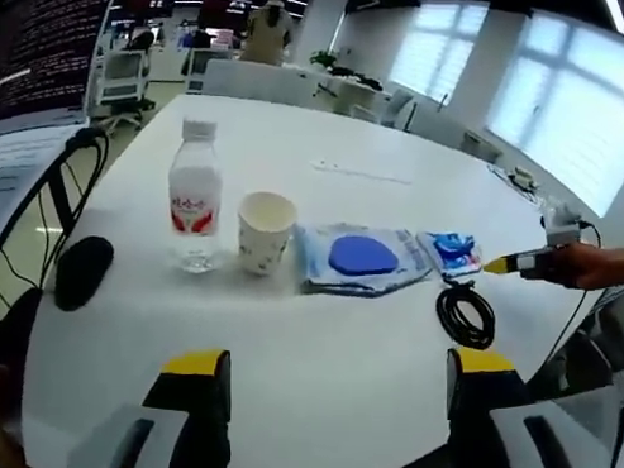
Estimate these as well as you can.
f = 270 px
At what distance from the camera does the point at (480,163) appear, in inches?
53.8 inches
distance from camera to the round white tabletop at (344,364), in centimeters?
24.8 centimeters
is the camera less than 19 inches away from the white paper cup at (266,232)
yes
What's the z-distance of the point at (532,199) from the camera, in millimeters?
1206 millimeters
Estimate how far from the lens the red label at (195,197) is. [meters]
0.228 meters
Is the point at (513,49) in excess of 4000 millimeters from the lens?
no
